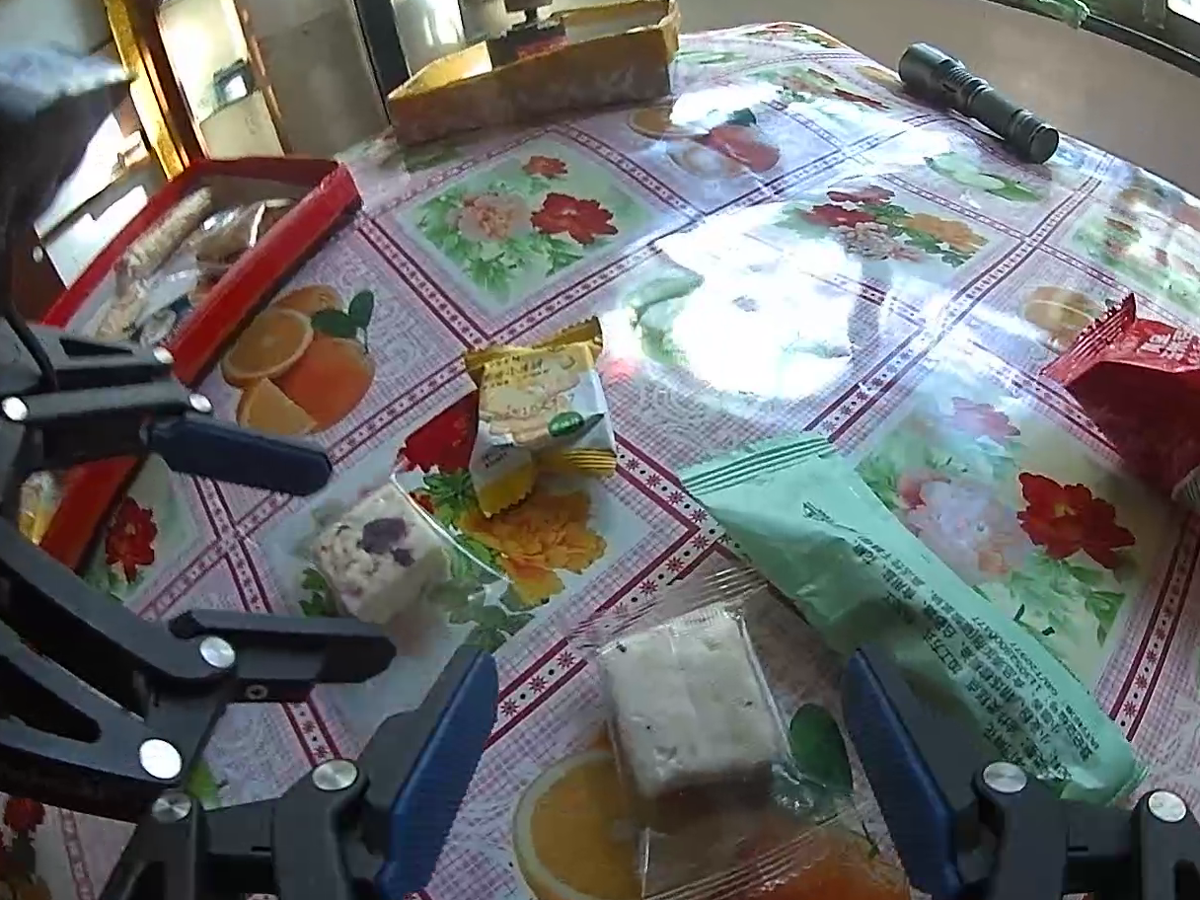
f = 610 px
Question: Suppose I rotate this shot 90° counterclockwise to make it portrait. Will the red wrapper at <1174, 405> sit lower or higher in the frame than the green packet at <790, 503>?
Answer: higher

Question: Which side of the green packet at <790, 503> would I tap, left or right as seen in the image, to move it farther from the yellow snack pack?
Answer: left

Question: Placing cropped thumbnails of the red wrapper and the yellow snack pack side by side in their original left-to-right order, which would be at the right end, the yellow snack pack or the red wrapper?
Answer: the red wrapper

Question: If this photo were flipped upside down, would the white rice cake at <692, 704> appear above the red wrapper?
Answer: yes

